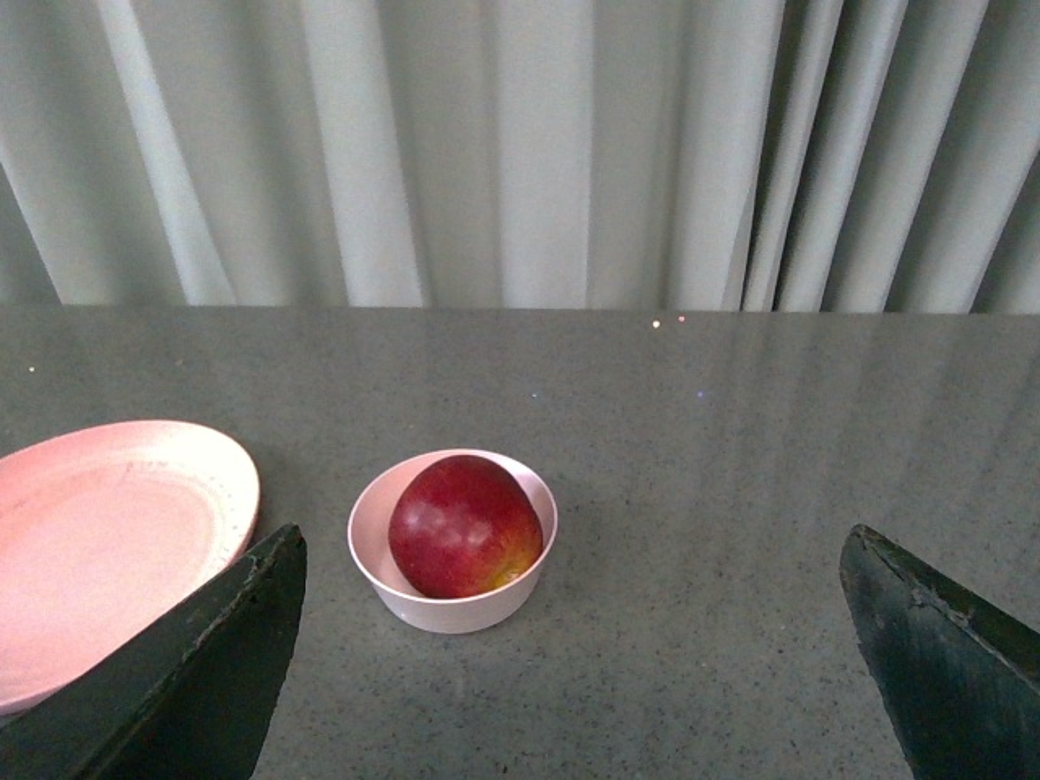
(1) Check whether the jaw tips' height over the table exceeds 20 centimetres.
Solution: Yes
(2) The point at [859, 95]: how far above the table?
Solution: Its height is 23.0 centimetres.
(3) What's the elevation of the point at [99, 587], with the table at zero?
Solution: Its height is 0.0 centimetres.
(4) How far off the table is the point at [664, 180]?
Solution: It's 14.4 centimetres up.
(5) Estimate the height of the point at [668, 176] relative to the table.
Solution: It's 14.8 centimetres up.
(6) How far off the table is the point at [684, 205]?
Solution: It's 12.3 centimetres up.
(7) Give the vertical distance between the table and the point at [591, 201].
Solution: It's 13.1 centimetres up.
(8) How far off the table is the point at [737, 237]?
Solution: Its height is 9.8 centimetres.
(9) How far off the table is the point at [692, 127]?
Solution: Its height is 19.7 centimetres.
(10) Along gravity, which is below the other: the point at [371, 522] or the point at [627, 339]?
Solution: The point at [627, 339] is lower.
